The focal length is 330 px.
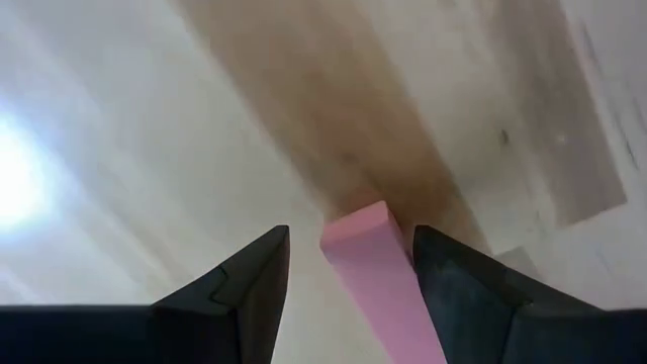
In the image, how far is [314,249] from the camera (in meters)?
0.120

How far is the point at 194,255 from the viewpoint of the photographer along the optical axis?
12.6 centimetres

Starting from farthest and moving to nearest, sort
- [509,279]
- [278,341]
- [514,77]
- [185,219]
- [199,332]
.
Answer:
[278,341], [185,219], [514,77], [509,279], [199,332]

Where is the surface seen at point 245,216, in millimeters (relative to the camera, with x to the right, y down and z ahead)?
(-29, 12, 118)

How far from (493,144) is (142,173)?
0.117 metres

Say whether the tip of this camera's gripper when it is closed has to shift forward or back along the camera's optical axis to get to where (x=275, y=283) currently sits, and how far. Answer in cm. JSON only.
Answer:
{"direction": "back", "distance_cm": 2.6}

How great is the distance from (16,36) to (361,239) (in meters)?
0.121

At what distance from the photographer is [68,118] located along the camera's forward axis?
0.354ft

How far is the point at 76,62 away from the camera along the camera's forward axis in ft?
0.329

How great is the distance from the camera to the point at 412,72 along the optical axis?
9.4 cm

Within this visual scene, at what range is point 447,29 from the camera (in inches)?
3.50

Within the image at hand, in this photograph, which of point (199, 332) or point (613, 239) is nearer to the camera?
point (199, 332)

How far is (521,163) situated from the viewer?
102mm

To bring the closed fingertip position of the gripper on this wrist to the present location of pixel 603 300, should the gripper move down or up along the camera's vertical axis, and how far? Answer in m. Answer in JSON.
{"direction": "down", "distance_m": 0.024}

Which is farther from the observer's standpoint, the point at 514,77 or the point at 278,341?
the point at 278,341

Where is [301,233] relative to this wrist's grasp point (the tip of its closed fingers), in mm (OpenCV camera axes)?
(-19, -2, 9)

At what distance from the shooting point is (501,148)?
100mm

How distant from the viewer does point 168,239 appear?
0.407ft

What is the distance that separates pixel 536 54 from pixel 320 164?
0.069 m

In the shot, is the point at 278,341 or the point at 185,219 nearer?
the point at 185,219

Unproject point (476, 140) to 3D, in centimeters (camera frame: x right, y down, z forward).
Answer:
(4.6, -1.4, 10.0)

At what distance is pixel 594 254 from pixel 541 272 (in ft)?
0.059

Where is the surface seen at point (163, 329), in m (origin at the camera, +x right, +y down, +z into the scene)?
(-0.018, 0.016, 0.035)

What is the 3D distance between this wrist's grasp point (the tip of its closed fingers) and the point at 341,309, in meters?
0.038

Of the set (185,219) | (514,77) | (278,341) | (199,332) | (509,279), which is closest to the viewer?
(199,332)

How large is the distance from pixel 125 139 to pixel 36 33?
0.038 meters

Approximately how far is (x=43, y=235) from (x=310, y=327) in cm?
11.3
